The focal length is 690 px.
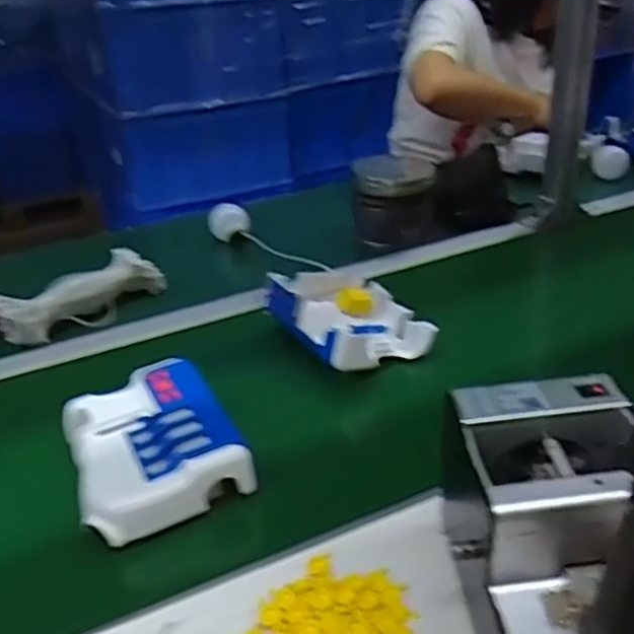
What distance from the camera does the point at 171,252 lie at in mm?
1092

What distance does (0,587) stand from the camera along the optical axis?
0.848m

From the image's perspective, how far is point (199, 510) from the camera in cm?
59.5

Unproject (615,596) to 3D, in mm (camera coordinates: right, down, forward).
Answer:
(157, 147, 355)

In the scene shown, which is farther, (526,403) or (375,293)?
(375,293)

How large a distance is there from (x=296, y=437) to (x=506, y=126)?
2.322ft

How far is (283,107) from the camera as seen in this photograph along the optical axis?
1.974 metres

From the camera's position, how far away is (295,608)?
1.700 ft

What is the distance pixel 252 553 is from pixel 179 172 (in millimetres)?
1617

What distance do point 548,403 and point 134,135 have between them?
175.6 centimetres

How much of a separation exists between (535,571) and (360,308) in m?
0.466

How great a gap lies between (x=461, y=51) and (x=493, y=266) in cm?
44.1

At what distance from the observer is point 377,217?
3.492 feet

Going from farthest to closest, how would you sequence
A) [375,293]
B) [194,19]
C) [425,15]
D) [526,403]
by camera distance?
[194,19]
[425,15]
[375,293]
[526,403]

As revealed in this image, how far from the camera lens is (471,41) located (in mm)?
1261

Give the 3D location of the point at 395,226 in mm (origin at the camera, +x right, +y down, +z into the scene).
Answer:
(119, -137, 1040)

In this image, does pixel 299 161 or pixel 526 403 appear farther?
pixel 299 161

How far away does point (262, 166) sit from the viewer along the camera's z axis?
208.9cm

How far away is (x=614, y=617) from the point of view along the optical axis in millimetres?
360

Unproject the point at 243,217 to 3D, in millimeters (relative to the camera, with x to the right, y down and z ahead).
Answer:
(-115, -156, 1090)

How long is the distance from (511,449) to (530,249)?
2.197 feet

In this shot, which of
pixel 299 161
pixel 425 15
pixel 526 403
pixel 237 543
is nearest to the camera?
pixel 526 403
